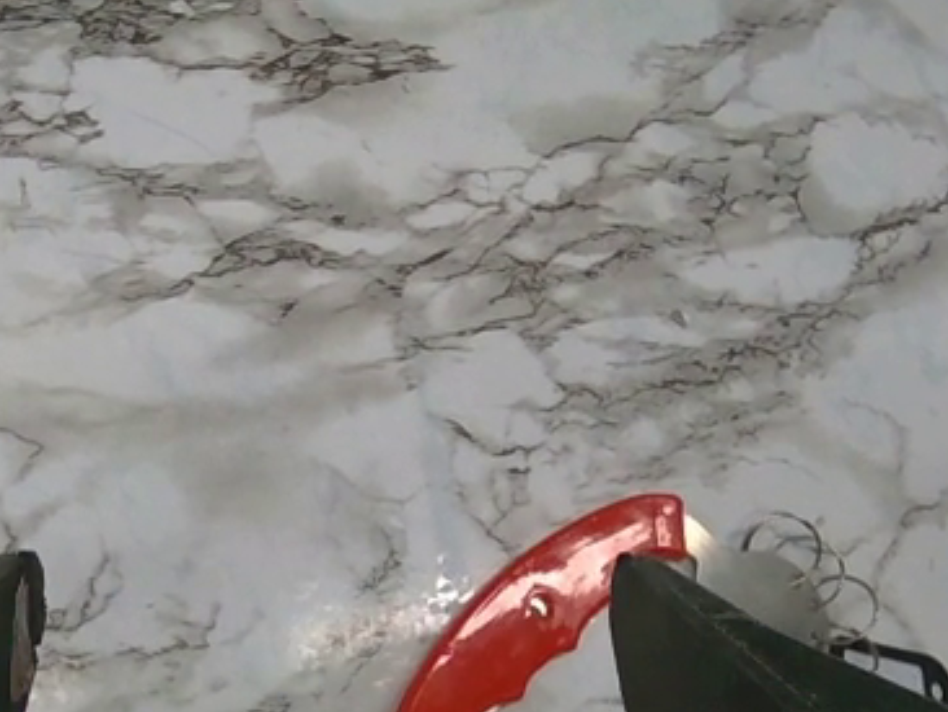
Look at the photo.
With respect to the gripper tips, the lateral displacement of the red grip @ (529, 617) is 5.2 centimetres right.
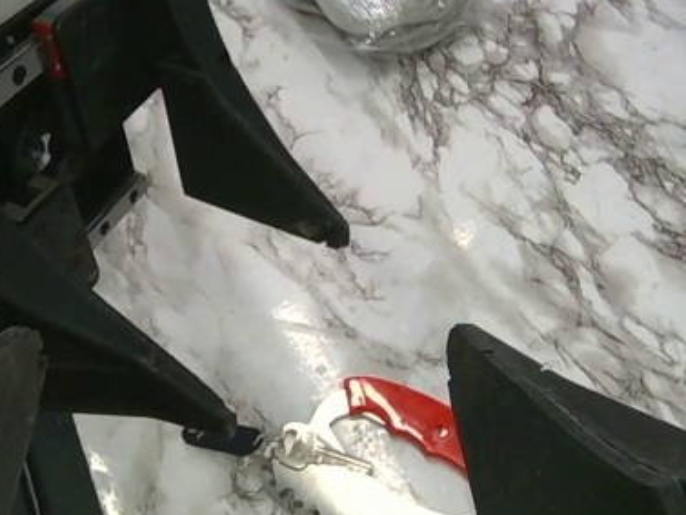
With respect to the gripper tips, the lateral displacement of the red grip @ (412, 414) is 8.6 centimetres right.
